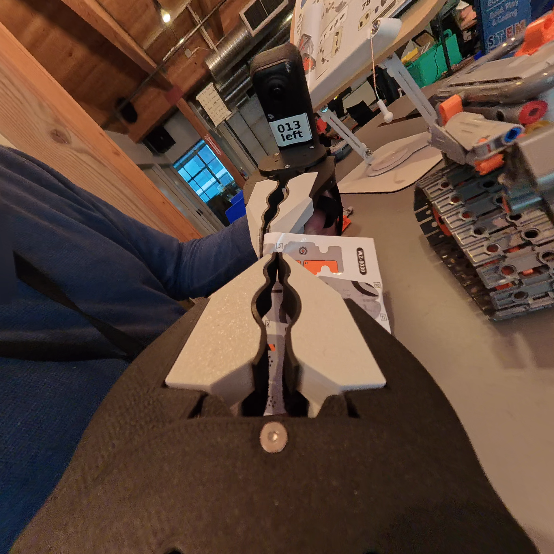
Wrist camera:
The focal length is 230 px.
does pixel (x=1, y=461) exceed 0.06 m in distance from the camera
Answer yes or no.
Yes

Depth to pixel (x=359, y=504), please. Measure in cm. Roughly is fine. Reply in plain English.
The camera sees pixel (x=359, y=504) at a depth of 4 cm.

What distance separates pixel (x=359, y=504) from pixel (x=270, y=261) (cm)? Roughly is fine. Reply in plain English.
The segment joining pixel (x=359, y=504) and pixel (x=270, y=261) has a length of 9 cm.

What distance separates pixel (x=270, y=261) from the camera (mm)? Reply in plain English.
The camera sees pixel (x=270, y=261) at a depth of 121 mm.

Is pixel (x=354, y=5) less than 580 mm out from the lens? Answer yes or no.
Yes

